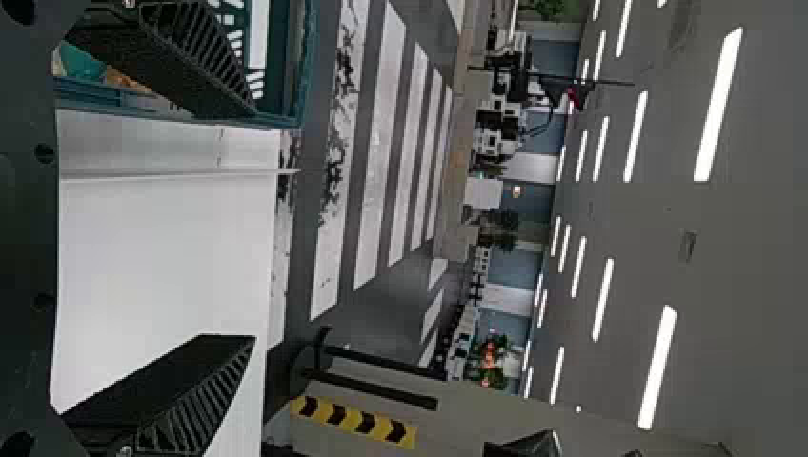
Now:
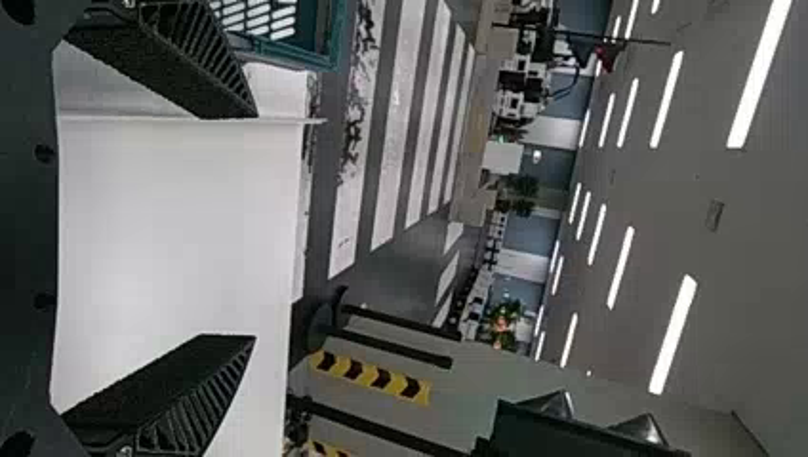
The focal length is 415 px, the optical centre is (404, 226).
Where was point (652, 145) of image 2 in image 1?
[625, 179]
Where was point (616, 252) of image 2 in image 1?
[598, 284]
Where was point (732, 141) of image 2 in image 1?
[698, 175]
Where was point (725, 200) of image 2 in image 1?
[697, 232]
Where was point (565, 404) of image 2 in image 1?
[552, 445]
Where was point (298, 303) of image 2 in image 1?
[278, 347]
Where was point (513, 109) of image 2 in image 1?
[491, 146]
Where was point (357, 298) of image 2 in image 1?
[340, 339]
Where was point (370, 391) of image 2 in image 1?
[354, 436]
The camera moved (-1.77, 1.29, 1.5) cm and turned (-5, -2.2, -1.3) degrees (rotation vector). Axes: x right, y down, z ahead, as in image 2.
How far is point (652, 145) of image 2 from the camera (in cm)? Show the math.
Match in image 1: (625, 179)
Lens distortion: small
With the camera's turn undone = (625, 179) rotated by (5, 2.2, 1.3) degrees = (651, 146)
Shift in x = 651 - 652 = -1 px, too small to triangulate
Depth by eye: about 576.5 cm
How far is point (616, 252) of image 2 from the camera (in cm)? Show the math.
Match in image 1: (598, 284)
Lens distortion: small
With the camera's turn undone = (598, 284) rotated by (5, 2.2, 1.3) degrees = (615, 253)
Shift in x = 615 - 616 = -1 px, too small to triangulate
Depth by eye: about 658.6 cm
